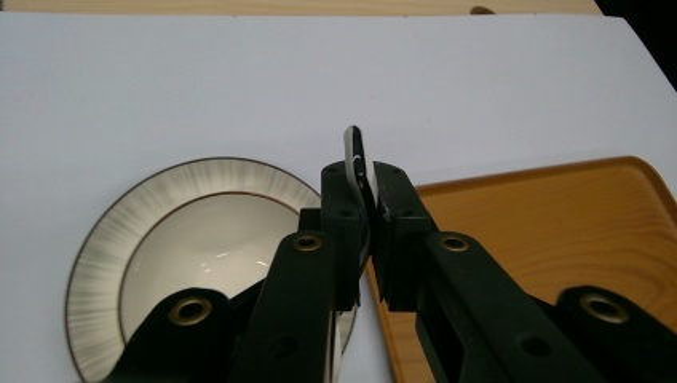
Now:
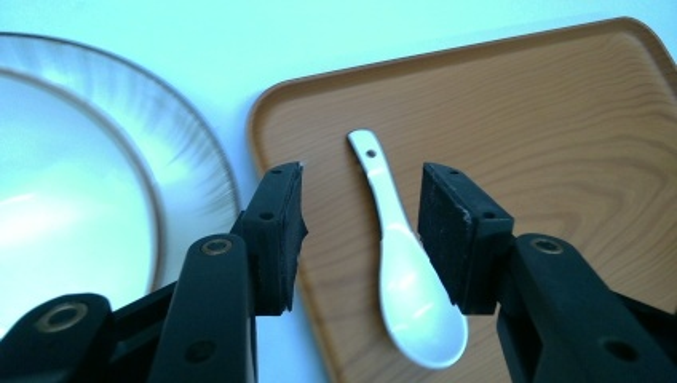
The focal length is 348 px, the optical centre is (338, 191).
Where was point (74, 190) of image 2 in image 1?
[260, 253]
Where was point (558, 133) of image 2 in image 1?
[574, 242]
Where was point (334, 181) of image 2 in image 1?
hidden
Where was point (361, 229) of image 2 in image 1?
hidden
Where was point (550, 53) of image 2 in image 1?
[570, 180]
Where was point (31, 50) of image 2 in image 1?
[253, 169]
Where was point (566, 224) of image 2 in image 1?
hidden
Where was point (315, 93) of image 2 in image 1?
hidden
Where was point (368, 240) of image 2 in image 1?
hidden
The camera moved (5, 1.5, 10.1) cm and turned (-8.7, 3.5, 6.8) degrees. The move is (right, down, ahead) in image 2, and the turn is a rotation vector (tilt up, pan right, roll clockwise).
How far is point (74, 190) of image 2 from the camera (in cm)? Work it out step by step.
Same point in image 1: (260, 253)
Lens distortion: small
Corrected for the turn = (260, 253) rotated by (8.7, -3.5, -6.8) degrees = (244, 210)
Shift in x = 244 - 74 = 170 px
Pixels from centre = 244 - 338 = -94 px
Depth = (focal length * move right - pixels from centre * move ahead) / shift = (348 * 5 - (-94) * 10.1) / 170 = (1740 - (-949.4)) / 170 = 2689.4 / 170 = 15.8 cm
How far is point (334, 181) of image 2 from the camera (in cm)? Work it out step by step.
Same point in image 1: hidden, so can't triangulate
Estimated depth ≈ 20.1 cm
